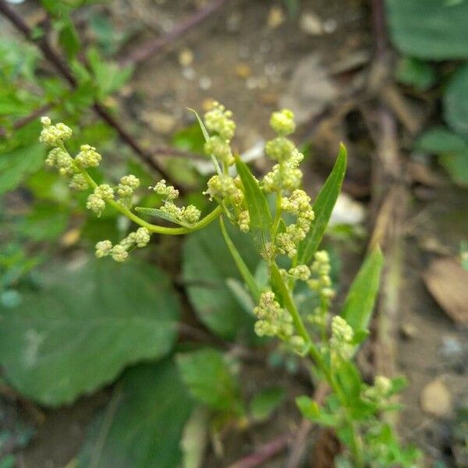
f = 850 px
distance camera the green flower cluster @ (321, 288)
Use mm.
I'd say 215 mm.
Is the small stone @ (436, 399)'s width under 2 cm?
yes
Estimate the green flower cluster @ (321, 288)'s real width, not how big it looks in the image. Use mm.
Just about 6 mm.
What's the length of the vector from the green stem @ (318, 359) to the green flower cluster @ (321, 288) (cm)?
roughly 1.8 cm
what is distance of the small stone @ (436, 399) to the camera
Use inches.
Somewhere near 10.7 in.
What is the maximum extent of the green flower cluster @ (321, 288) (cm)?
About 1.9 cm.
